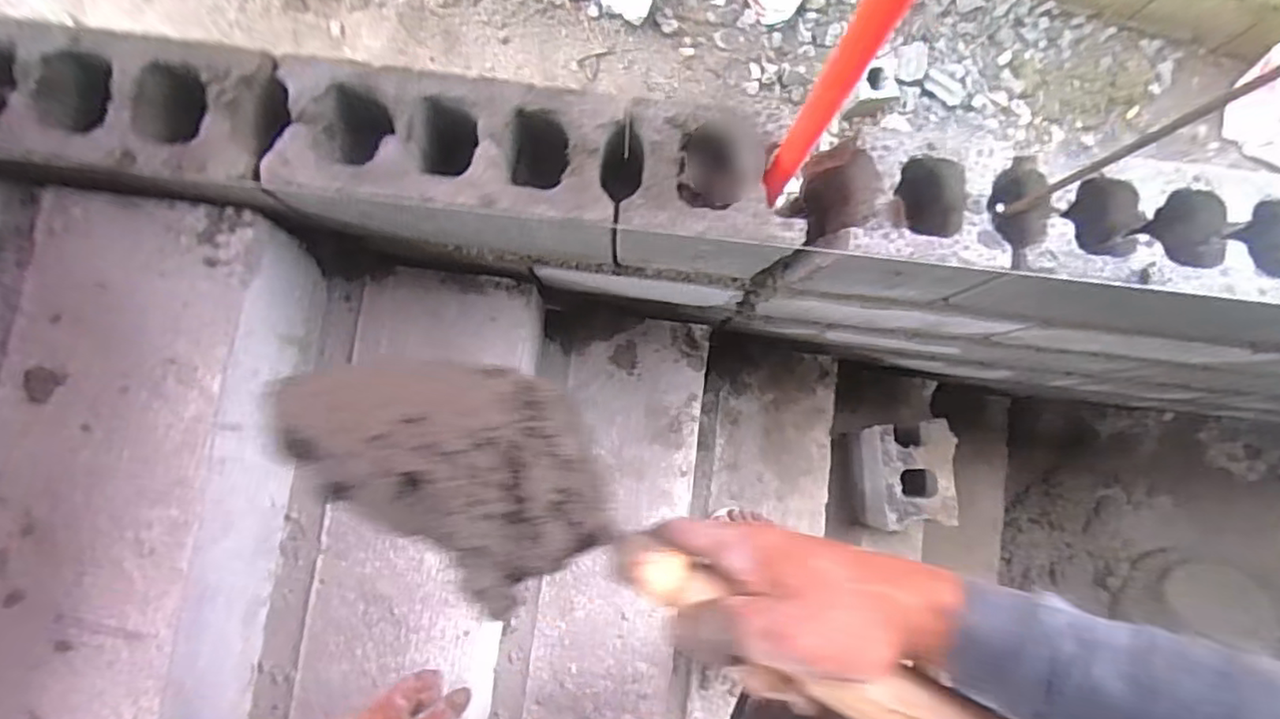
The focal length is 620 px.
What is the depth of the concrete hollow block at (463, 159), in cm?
76.9
